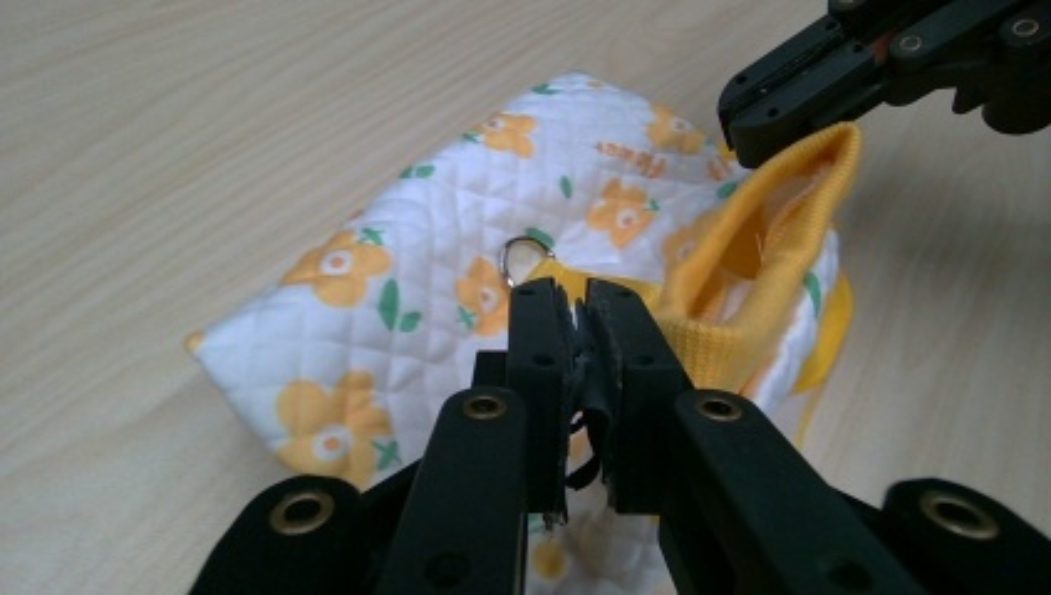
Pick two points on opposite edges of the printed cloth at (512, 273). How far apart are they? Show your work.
Actual size: about 14.9 cm
Edge pixels: (218, 323), (829, 220)
Apparent size = sqrt((829 - 218)^2 + (323 - 220)^2) = 620 px
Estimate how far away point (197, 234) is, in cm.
19.3
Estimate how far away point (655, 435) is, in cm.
7.7
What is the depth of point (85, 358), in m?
0.163
